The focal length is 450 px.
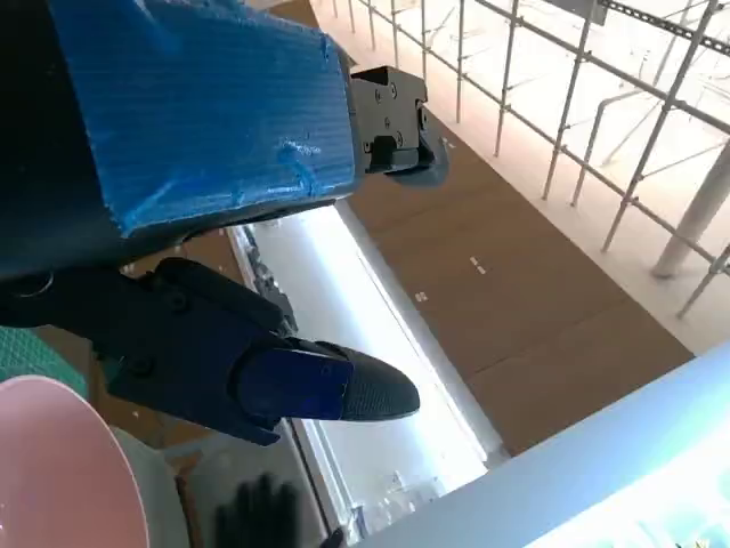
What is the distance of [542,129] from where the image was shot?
3063 mm

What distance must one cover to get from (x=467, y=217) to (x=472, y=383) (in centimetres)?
101.4

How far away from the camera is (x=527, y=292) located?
7.312 feet

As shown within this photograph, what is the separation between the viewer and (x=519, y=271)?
2.317 metres

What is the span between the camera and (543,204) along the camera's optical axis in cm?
284.3

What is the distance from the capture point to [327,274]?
8.621 ft

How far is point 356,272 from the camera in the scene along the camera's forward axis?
2.614m

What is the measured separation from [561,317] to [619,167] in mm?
1178

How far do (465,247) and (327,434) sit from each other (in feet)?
3.986

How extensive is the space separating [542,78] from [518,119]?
30.1cm

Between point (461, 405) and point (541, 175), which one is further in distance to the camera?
point (541, 175)

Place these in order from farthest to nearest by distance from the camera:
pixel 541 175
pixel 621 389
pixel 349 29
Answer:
pixel 349 29
pixel 541 175
pixel 621 389

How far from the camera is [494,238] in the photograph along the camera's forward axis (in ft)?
8.110

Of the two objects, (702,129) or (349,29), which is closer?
(702,129)

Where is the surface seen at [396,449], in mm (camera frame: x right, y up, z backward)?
(146, -769, -1992)

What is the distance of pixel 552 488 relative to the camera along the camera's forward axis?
3.023 ft

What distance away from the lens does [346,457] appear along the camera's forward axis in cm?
199.0

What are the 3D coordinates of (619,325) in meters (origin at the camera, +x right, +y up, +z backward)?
(1.191, -0.228, -2.064)

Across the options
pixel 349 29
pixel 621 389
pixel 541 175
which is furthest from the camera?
pixel 349 29

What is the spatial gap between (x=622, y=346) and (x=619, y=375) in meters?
0.145

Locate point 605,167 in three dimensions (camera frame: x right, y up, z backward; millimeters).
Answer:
(1485, 673, -2731)

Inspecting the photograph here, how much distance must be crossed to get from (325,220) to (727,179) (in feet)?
6.923

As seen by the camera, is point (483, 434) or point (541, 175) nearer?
point (483, 434)
